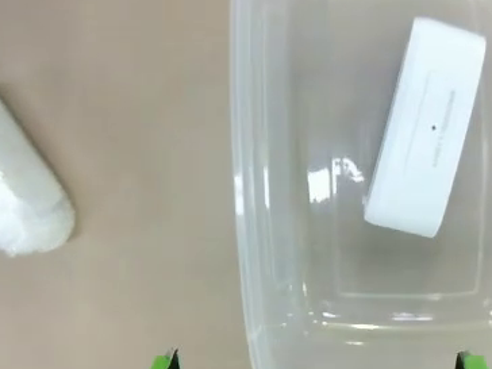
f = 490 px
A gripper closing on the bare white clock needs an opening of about 49 mm.
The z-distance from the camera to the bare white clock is 285 mm.
